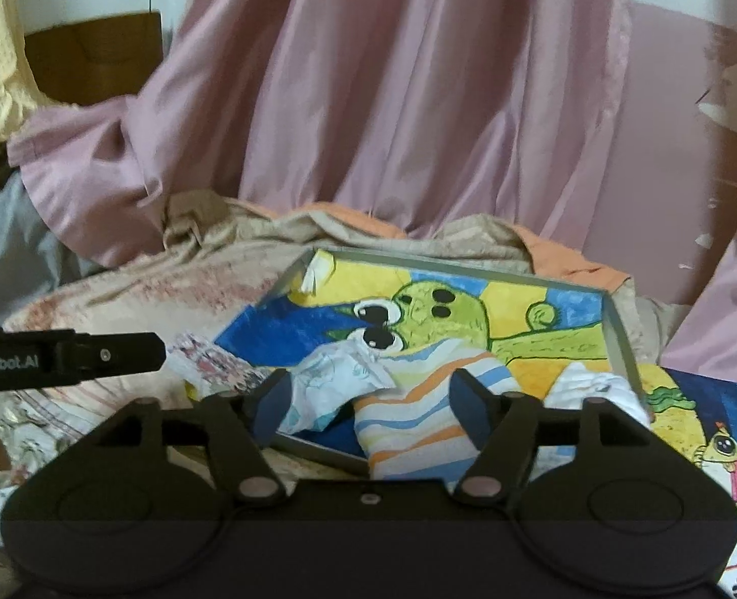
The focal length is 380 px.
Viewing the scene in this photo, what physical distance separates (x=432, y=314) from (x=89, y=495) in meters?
0.394

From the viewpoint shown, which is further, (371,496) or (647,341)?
(647,341)

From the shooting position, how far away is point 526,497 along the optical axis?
0.168 ft

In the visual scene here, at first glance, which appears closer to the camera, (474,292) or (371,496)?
(371,496)

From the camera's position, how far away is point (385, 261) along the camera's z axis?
46.2 cm

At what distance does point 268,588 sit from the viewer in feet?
0.122

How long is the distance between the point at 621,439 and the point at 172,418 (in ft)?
0.336

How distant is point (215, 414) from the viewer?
82 millimetres

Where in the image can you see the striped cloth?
(416, 428)

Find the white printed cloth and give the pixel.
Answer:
(335, 382)

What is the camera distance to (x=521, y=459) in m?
0.063

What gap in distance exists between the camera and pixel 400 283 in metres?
0.457

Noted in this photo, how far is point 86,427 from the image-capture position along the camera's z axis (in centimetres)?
27.4

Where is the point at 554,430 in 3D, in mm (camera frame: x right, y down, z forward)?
(43, 31, 78)

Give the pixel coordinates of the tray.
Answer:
(618, 333)

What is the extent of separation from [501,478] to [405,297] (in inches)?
15.20

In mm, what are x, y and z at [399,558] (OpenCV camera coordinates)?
(4, 34, 42)

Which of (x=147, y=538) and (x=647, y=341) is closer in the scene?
(x=147, y=538)

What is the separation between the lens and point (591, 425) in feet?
0.229

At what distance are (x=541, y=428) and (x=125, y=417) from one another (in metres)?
0.098
